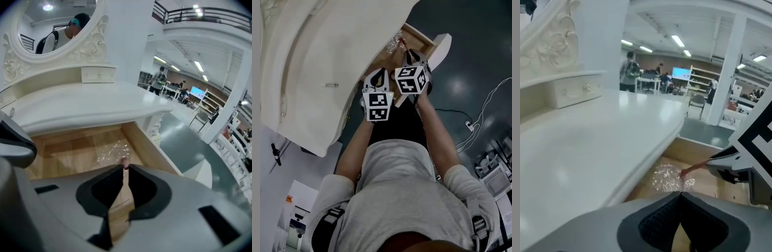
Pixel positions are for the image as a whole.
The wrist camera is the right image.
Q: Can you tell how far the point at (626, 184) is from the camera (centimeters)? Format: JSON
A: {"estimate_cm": 10.5}
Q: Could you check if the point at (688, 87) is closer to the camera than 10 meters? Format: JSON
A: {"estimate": true}
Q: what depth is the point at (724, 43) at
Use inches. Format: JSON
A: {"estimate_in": 104.7}
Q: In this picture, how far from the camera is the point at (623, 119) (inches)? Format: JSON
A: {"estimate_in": 9.1}
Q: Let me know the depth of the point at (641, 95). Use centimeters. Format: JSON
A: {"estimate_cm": 45.0}
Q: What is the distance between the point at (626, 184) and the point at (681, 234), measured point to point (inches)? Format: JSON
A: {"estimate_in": 6.6}
